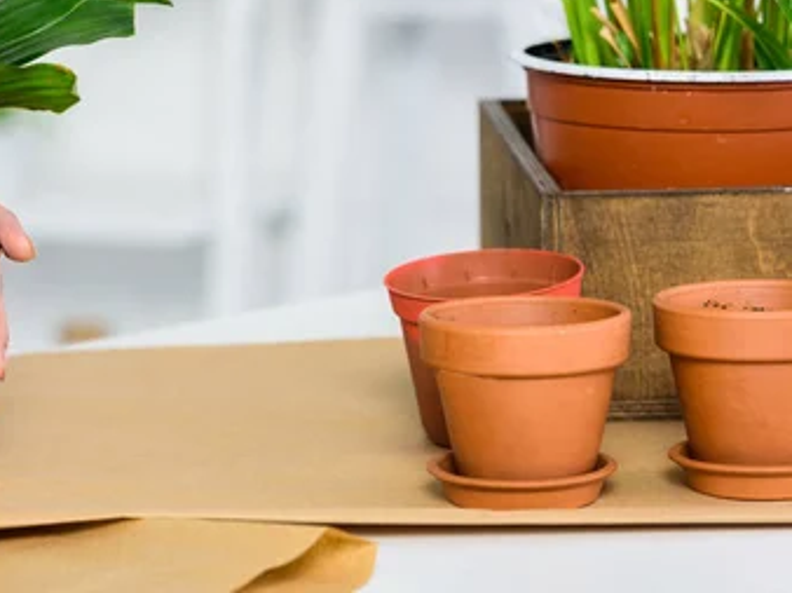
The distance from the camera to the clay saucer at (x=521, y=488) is 1199mm.
